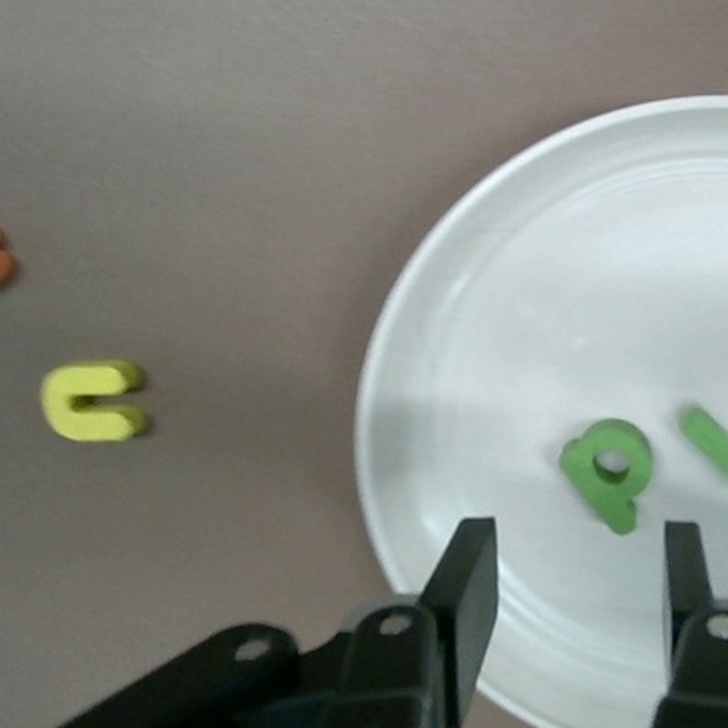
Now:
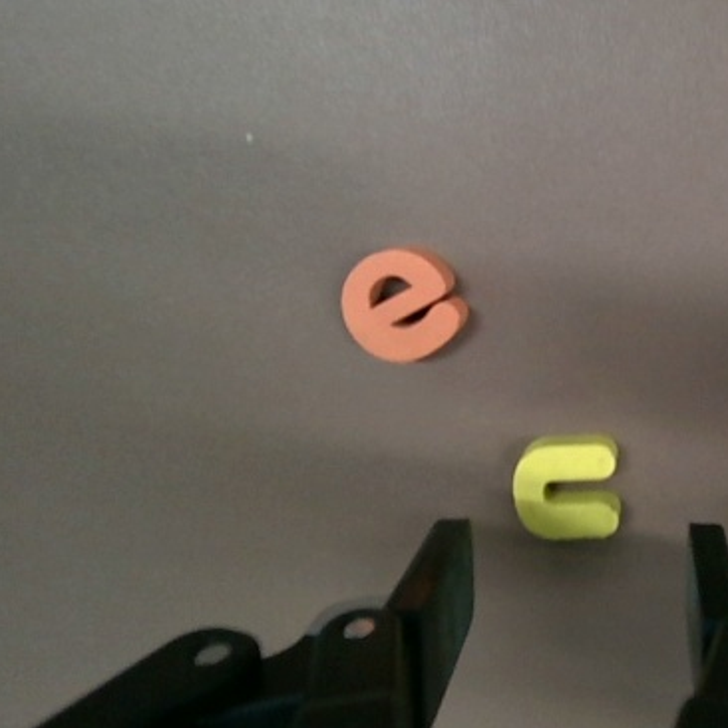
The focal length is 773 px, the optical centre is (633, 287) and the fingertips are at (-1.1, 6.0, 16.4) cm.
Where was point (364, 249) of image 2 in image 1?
out of view
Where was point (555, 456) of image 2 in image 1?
[76, 376]
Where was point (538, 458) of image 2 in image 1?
[63, 377]
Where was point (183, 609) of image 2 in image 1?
out of view
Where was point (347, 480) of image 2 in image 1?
out of view
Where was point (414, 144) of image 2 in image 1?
out of view
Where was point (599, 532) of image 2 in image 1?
[115, 436]
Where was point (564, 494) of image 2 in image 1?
[95, 407]
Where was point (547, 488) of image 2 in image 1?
[75, 400]
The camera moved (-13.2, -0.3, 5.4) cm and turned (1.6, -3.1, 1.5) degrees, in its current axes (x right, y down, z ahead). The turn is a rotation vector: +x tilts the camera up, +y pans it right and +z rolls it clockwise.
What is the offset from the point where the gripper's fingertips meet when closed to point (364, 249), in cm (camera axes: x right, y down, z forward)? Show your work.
Same point in image 1: out of view, so can't triangulate
Depth ≈ 17.9 cm
Right of the camera = (x − centre x) × depth ÷ focal length = (364 − 633) × 17.9 ÷ 773 = -6.2 cm
Down from the camera = (y − centre y) × depth ÷ focal length = (249 − 287) × 17.9 ÷ 773 = -0.9 cm
Offset = (right, down, depth) − fingertips = (-6.2, -0.9, 17.9) − (-1.1, 6.0, 16.4) = (-5.1, -6.9, 1.5) cm
Between the fingers? no
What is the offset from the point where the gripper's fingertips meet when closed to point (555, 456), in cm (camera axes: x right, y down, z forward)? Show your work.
Same point in image 1: (76, 376)
Lens distortion: small
Without the rotation = (76, 376) rotated by (-1.6, 3.1, -1.5) degrees = (138, 408)
Disparity in x = 138 − 555 = -417 px
Pixels from centre = 138 − 633 = -495 px
Depth = (focal length × move right − pixels from centre × move ahead) ÷ disparity = (773 × (-13.2) − (-495) × 5.4) ÷ (-417) = (-10203.6 − (-2673)) ÷ (-417) = -7530.6 ÷ (-417) = 18.1 cm
Right of the camera = (x − centre x) × depth ÷ focal length = (555 − 633) × 18.1 ÷ 773 = -1.8 cm
Down from the camera = (y − centre y) × depth ÷ focal length = (456 − 287) × 18.1 ÷ 773 = 4.0 cm
Offset = (right, down, depth) − fingertips = (-1.8, 4.0, 18.1) − (-1.1, 6.0, 16.4) = (-0.7, -2.0, 1.7) cm
Between the fingers? no
